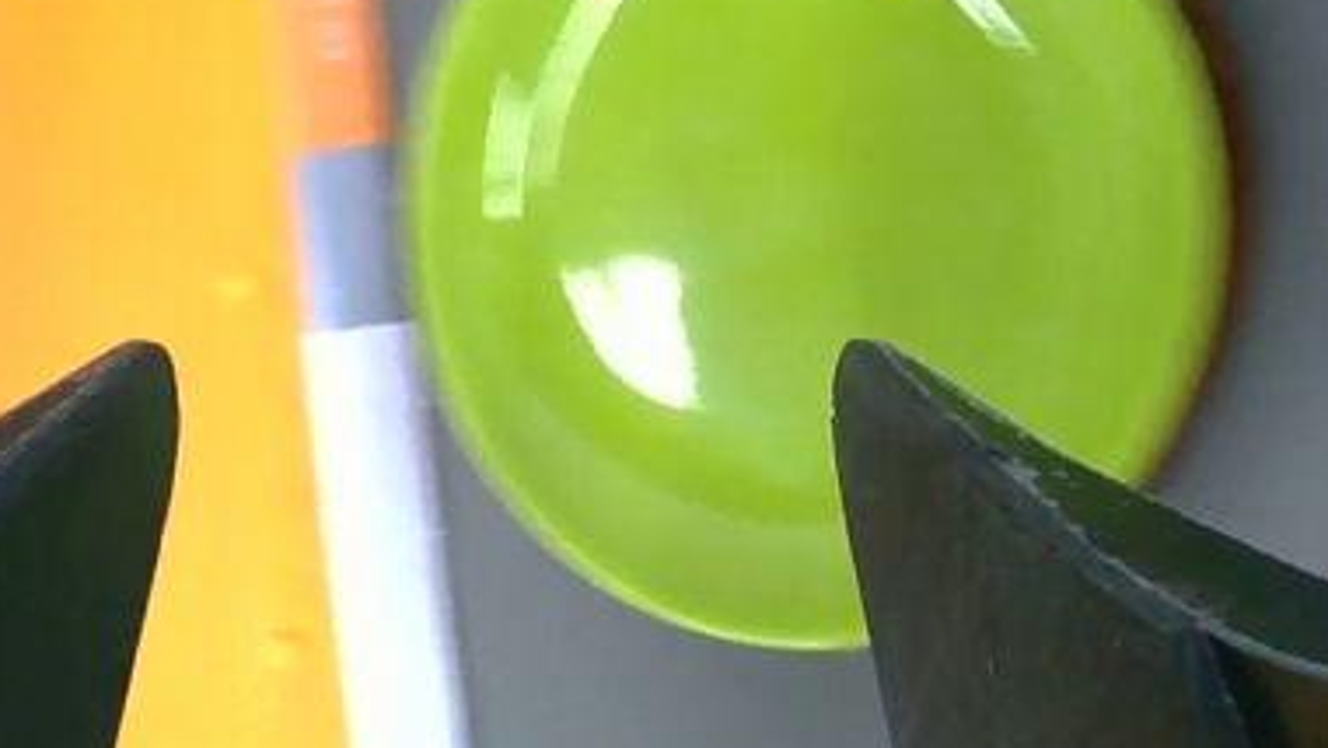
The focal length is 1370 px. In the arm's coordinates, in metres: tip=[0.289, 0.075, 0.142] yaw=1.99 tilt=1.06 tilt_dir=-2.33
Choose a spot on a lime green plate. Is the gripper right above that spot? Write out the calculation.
Lime green plate: at (812, 68)
Spot straight below the gripper: (887, 330)
Gap right in the picture ≈ -0.008 m
Gap up in the picture ≈ 0.048 m
Picture right, in the arm's axes = (cos(yaw), sin(yaw)) = (cos(1.99), sin(1.99)) = (-0.407, 0.913)
Picture up, in the arm's axes = (-sin(yaw), cos(yaw)) = (-0.913, -0.407)
Move = gap right · picture right + gap up · picture up = -0.008 · (-0.407, 0.913) + 0.048 · (-0.913, -0.407) = (-0.041, -0.027) m
Goal = tip + move = (0.289, 0.075) + (-0.041, -0.027) = (0.248, 0.048) m
Distance to move = √((-0.041)² + (-0.027)²) = 0.049 m
Lined up (within 0.02 m)? 0.049 ≥ 0.02, so no
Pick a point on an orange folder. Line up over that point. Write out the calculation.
Orange folder: at (54, 120)
Spot straight below the gripper: (887, 330)
Gap right in the picture ≈ -0.225 m
Gap up in the picture ≈ 0.050 m
Picture right, in the arm's axes = (cos(yaw), sin(yaw)) = (cos(1.99), sin(1.99)) = (-0.407, 0.913)
Picture up, in the arm's axes = (-sin(yaw), cos(yaw)) = (-0.913, -0.407)
Move = gap right · picture right + gap up · picture up = -0.225 · (-0.407, 0.913) + 0.050 · (-0.913, -0.407) = (0.046, -0.226) m
Goal = tip + move = (0.289, 0.075) + (0.046, -0.226) = (0.335, -0.151) m
Distance to move = √(0.046² + (-0.226)²) = 0.231 m
Lined up already (within 0.02 m)? 0.231 ≥ 0.02, so no
